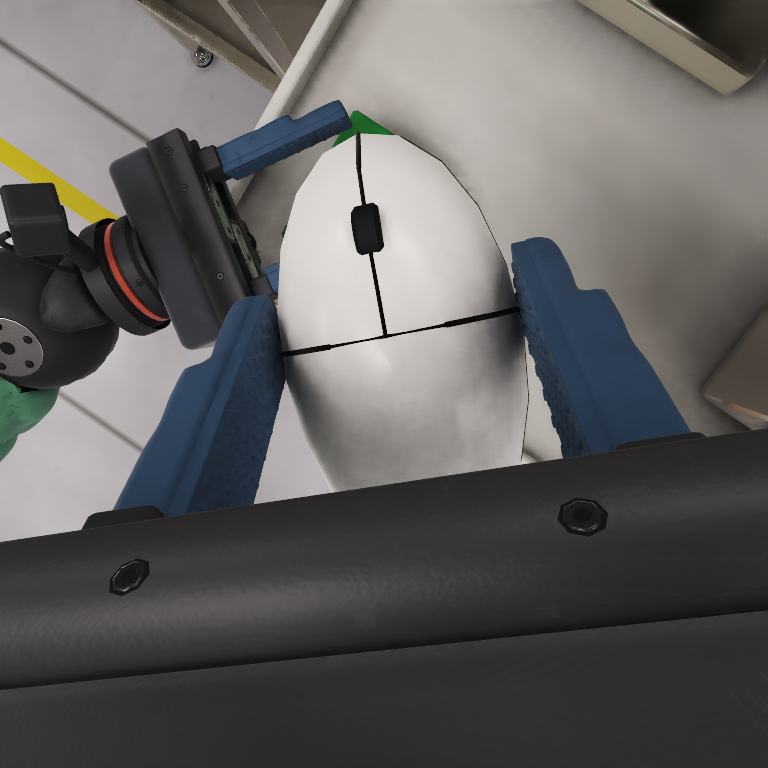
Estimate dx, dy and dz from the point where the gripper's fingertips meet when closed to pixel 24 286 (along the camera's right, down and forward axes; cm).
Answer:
(-20.0, -3.2, 16.7)

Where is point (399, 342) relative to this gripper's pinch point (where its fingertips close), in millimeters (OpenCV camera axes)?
(1, 12, -28)

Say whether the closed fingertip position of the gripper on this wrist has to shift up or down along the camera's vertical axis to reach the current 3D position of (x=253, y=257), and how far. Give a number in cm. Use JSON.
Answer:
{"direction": "up", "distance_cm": 5.5}

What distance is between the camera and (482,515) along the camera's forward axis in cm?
6.2

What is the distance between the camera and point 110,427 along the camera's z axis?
135.0 cm

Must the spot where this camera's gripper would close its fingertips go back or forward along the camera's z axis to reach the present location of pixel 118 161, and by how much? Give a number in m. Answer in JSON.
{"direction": "forward", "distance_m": 0.163}

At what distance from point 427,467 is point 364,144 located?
76 millimetres

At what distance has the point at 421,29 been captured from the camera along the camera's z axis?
386mm

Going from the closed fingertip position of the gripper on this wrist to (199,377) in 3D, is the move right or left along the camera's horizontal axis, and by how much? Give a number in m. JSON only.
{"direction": "left", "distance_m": 0.041}

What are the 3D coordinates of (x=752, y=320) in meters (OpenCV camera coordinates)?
(0.244, -0.042, 0.384)

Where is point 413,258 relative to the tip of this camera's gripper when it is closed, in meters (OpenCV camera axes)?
(0.004, -0.005, -0.028)

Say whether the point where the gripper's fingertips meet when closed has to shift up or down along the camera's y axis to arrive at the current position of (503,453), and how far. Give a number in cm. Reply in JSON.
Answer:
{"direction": "down", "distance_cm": 3.7}

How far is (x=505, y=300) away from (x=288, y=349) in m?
0.053

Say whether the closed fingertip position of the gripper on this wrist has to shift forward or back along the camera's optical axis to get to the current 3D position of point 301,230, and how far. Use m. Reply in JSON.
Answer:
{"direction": "back", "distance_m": 0.019}

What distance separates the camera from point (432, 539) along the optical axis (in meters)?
0.061

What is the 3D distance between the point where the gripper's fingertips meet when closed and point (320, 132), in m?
0.205

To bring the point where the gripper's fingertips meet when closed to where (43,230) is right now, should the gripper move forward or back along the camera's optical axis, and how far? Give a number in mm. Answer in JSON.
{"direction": "forward", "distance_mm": 105}

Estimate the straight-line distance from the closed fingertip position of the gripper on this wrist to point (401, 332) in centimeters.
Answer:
3.0

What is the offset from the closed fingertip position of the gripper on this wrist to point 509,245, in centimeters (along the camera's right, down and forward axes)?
(8.3, -7.4, 24.6)

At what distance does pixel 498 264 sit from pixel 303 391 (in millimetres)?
54
